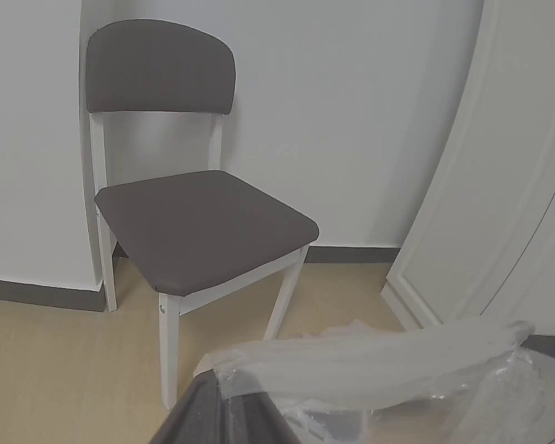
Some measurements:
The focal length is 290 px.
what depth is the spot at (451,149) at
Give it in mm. ~870 mm
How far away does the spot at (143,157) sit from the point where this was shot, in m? ~0.835 m
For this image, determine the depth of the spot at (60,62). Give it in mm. ~423 mm
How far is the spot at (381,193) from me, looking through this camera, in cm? ~119.7 cm
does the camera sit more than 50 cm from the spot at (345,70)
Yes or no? yes
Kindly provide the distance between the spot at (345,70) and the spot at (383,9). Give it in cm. ~25.5 cm
